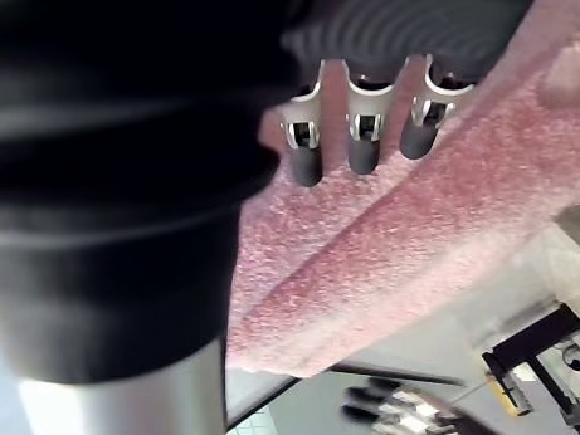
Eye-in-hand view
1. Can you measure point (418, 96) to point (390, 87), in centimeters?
1.0 cm
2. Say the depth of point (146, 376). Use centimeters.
6.4 cm
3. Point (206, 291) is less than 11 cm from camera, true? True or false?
True
